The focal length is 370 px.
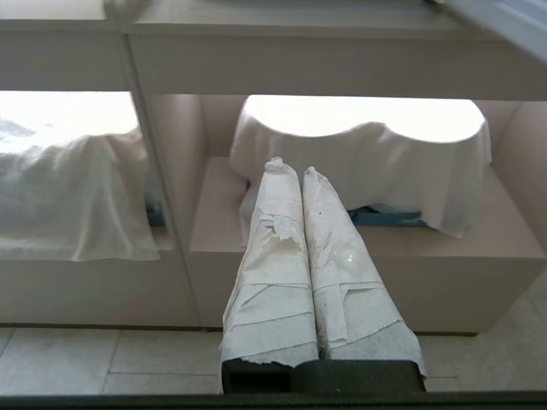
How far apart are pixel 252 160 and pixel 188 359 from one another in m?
0.619

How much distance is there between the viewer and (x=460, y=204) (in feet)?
2.634

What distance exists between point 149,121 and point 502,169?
36.10 inches

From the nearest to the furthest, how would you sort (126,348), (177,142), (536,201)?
(177,142) → (536,201) → (126,348)

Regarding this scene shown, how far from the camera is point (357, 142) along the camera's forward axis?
0.743 m

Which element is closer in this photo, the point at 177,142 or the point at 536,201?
the point at 177,142

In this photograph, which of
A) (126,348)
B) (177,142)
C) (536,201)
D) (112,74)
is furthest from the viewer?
(126,348)

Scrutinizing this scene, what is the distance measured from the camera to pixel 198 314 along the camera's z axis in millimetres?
1029

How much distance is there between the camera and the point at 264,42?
0.487 meters

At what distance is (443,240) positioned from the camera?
861 millimetres

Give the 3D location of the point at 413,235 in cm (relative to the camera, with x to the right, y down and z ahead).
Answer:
(32.5, 7.1, 86.7)

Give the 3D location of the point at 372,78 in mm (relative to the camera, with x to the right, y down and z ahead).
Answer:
(140, -179, 526)

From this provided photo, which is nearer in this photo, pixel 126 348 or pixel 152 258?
pixel 152 258

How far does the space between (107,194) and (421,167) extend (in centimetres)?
65.0

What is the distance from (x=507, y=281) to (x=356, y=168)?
49.5 cm

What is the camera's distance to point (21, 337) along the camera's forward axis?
1.078m

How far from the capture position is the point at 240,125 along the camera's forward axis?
0.798 metres

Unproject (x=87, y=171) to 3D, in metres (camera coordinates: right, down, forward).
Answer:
(-0.390, -0.070, 0.769)

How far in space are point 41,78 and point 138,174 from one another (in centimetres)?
29.3

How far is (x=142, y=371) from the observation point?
102.7 cm

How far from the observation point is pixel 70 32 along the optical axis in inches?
18.92

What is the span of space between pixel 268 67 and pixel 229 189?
1.562ft
